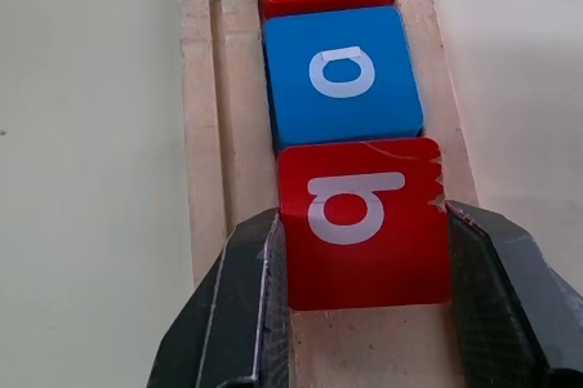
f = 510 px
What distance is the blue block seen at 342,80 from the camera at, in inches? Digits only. 4.2
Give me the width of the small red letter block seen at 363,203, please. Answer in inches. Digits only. 1.2
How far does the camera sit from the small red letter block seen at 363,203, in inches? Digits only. 3.7
